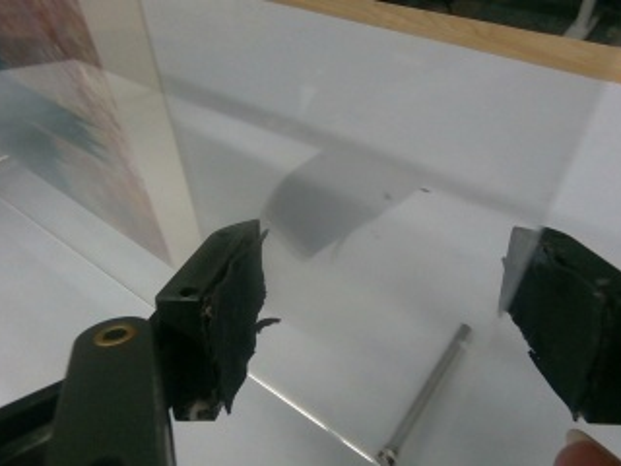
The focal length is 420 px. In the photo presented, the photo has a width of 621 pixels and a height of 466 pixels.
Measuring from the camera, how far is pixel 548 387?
0.161 m

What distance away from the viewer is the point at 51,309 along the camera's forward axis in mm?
226

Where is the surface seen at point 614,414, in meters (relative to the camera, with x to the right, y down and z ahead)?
(0.050, 0.030, 0.065)

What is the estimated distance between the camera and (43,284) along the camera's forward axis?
238 mm

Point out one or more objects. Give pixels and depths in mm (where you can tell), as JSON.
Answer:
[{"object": "clear sheet", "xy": [418, 146]}, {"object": "metal pin", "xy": [427, 399], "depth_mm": 166}]

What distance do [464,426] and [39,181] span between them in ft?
0.980

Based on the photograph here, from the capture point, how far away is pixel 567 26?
4.705ft

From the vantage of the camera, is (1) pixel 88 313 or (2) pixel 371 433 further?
(1) pixel 88 313

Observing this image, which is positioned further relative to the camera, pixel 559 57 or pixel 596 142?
pixel 559 57

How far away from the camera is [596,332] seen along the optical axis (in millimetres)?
63

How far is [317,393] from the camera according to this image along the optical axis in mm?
176

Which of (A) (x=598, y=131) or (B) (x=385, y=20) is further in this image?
(B) (x=385, y=20)

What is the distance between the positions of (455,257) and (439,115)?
11.5 centimetres

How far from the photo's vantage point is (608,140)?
9.34 inches

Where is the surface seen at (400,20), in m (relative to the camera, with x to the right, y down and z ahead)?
(0.088, -0.207, 0.403)

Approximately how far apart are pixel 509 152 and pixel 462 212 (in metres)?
0.057

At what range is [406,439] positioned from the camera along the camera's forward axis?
158mm

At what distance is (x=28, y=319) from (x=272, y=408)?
0.140 meters
